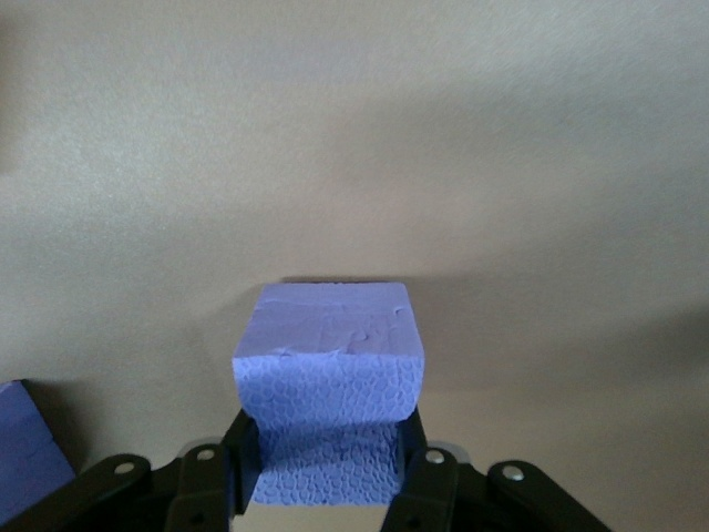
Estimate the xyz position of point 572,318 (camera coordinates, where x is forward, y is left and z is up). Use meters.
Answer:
(0.199, -0.100, -0.022)

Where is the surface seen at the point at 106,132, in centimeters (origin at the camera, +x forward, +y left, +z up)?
(17.3, 10.2, 5.6)

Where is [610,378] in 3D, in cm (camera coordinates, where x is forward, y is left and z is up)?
(20.8, -12.4, -5.3)

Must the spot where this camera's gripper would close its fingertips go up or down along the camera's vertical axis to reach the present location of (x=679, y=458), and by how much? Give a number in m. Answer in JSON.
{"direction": "down", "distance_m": 0.036}

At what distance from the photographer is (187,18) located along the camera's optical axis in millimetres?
160

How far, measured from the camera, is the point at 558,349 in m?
0.20

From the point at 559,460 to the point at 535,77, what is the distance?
18.7 centimetres

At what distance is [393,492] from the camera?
5.70 inches

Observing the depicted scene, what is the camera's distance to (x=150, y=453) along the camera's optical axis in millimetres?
220

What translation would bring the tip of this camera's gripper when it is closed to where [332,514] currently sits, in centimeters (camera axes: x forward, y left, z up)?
(6.8, 0.3, -7.1)

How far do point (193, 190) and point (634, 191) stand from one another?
7.35 inches

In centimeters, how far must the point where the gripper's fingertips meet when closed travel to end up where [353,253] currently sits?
7.4

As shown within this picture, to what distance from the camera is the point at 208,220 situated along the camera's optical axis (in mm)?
184

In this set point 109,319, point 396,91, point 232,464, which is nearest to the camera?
point 232,464

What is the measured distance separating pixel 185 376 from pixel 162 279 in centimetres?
4.9

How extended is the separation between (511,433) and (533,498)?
0.13 m

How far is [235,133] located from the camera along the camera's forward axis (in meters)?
0.17

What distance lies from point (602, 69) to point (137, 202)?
0.643ft

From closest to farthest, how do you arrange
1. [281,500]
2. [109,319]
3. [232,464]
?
[232,464] < [281,500] < [109,319]

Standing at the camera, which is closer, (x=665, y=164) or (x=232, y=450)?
(x=232, y=450)

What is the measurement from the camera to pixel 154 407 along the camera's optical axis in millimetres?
212

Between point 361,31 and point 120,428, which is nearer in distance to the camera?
point 361,31

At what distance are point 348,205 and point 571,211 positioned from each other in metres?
0.10

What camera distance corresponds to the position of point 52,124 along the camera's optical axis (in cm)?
17.2

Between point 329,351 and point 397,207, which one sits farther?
point 397,207

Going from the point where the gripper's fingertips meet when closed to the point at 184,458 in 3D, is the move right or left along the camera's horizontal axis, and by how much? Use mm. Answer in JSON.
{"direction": "left", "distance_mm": 36}

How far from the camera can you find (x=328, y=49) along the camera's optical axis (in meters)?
0.16
